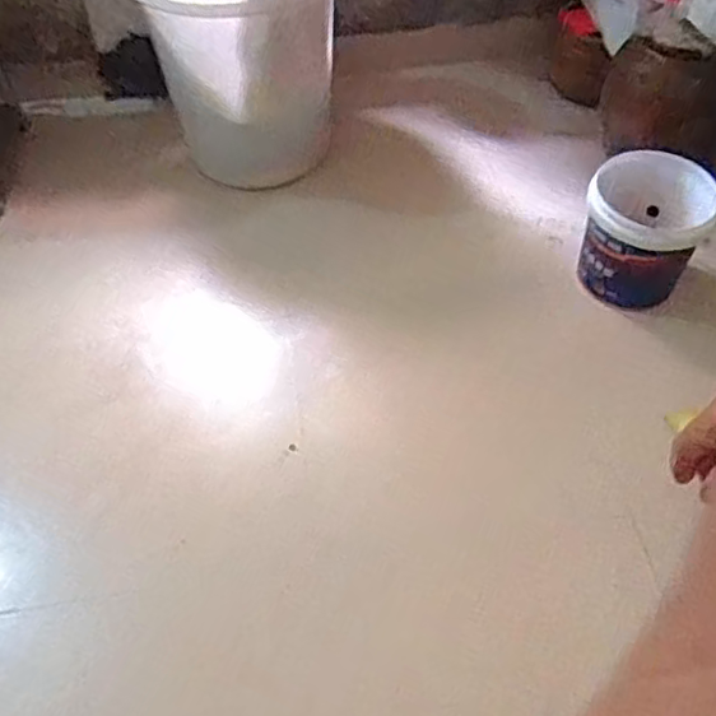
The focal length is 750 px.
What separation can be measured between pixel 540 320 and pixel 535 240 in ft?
0.645

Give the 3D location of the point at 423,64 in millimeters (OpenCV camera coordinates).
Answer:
(201, -897, 2286)

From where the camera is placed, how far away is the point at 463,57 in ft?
7.442

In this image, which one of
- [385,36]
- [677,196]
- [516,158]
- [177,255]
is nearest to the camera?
[677,196]

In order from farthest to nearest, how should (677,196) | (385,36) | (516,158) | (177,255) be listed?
(385,36) → (516,158) → (177,255) → (677,196)

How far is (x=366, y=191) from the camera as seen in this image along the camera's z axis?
1.837 m

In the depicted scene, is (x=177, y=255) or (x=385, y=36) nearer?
(x=177, y=255)

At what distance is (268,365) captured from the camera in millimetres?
1728

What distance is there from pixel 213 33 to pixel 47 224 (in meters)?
0.673

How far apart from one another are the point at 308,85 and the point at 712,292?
1030mm

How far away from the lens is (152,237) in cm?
183.0

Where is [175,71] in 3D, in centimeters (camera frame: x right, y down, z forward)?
(-42.1, -66.0, 174.0)

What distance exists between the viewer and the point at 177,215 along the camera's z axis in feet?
6.038

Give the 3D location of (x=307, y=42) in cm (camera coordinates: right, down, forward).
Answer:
(-10.8, -67.8, 161.5)

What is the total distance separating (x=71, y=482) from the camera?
1528mm

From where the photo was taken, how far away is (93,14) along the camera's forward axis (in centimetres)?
193.3

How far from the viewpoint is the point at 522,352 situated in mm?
1773

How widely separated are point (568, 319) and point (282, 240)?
72.0 centimetres

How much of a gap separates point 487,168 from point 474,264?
35.0 centimetres

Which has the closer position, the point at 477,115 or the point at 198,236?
the point at 198,236

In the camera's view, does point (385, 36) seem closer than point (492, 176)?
No

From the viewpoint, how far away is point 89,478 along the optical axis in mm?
1536

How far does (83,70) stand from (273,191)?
2.267 feet
